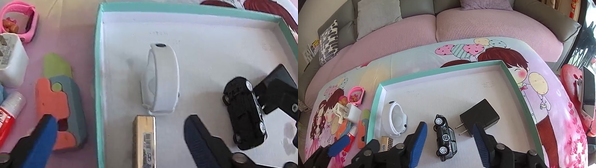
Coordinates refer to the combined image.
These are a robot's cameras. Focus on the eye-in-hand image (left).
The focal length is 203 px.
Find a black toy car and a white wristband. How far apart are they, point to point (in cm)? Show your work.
Black toy car: pixel (245, 113), depth ≈ 16.3 cm
White wristband: pixel (161, 80), depth ≈ 15.4 cm
Offset in the image plane ≈ 9.5 cm
Depth offset = 16.3 − 15.4 = 0.9 cm
Total distance = √(offset in the image plane² + depth offset²) = √(9.5² + 0.9²) = 9.5 cm
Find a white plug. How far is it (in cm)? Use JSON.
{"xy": [8, 59], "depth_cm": 16.8}
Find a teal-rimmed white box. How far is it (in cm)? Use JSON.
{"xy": [99, 101], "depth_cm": 16.1}
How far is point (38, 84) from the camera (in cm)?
17.8
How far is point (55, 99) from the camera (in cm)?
17.2
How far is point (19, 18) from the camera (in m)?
0.235
